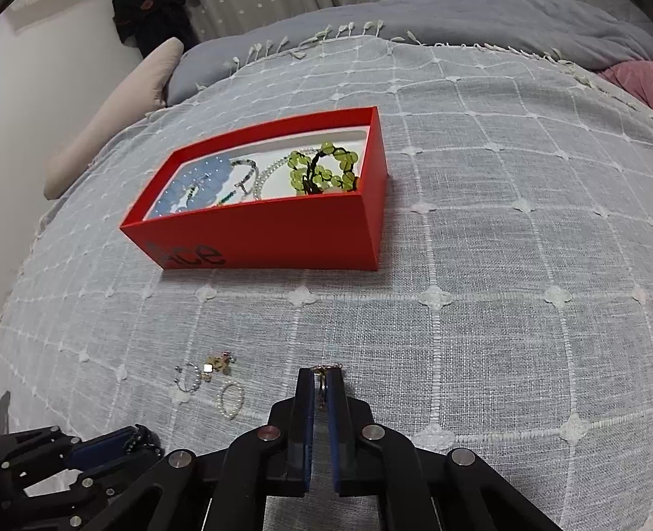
Which one is less deep in the scene, the surface at x=498, y=306 or the surface at x=246, y=450? Reply in plain English. -> Looks like the surface at x=246, y=450.
How far is the surface at x=547, y=196 from where the picture was taken? Answer in m. Reply in plain English. -> Estimated at 0.159 m.
The surface at x=412, y=396 vs the surface at x=233, y=71: is the first one nearer the camera? Yes or no? -> Yes.
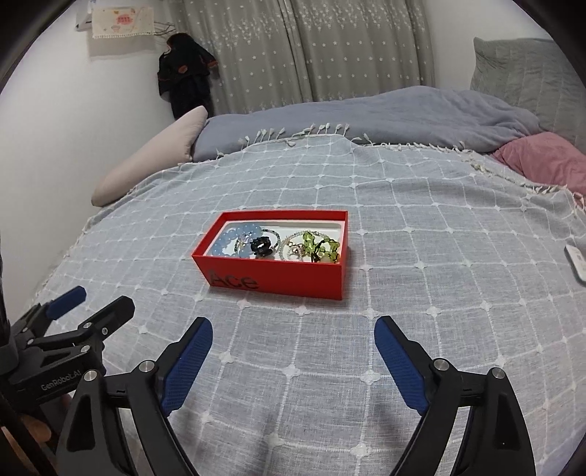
Which one is less deep in the scene, the surface at x=134, y=279 or the surface at x=172, y=128? Reply in plain English. -> Looks like the surface at x=134, y=279.
How far is the surface at x=447, y=247 from where the picture was taken? Answer in m. Reply in plain English. -> Estimated at 0.265 m.
The surface at x=442, y=366 vs the surface at x=275, y=450: is the first one nearer the camera? Yes or no? -> Yes.
